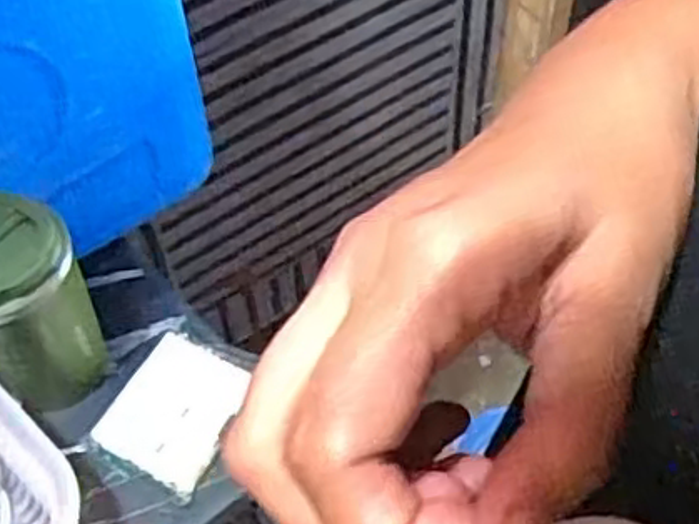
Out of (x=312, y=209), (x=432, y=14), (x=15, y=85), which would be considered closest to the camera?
(x=15, y=85)

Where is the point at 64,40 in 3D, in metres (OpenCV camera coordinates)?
(-0.162, -0.126, 0.578)

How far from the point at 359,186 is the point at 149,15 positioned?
76.7 centimetres

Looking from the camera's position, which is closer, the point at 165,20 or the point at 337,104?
the point at 165,20

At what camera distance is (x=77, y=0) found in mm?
571

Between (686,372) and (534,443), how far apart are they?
0.180ft

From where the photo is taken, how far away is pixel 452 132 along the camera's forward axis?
1.397 metres

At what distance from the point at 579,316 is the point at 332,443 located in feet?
0.187

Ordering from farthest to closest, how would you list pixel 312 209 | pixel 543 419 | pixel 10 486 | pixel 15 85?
pixel 312 209, pixel 10 486, pixel 15 85, pixel 543 419

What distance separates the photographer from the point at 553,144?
21.0 cm

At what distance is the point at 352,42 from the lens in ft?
3.811

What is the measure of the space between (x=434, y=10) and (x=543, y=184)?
1.057 metres

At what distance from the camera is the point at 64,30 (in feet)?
1.885

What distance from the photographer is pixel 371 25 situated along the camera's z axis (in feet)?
3.811

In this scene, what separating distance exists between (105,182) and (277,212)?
2.082ft

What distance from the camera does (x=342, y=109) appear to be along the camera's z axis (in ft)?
4.109

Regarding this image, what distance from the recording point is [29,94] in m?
0.588

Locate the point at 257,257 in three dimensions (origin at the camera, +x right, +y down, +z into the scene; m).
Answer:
(-0.122, -0.006, 1.341)

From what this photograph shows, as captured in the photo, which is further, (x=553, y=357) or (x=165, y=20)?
(x=165, y=20)

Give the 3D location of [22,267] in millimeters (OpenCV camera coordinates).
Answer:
(-182, 3, 568)

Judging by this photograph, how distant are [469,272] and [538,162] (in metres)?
0.036

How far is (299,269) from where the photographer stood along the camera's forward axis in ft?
4.578

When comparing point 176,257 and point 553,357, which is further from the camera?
point 176,257
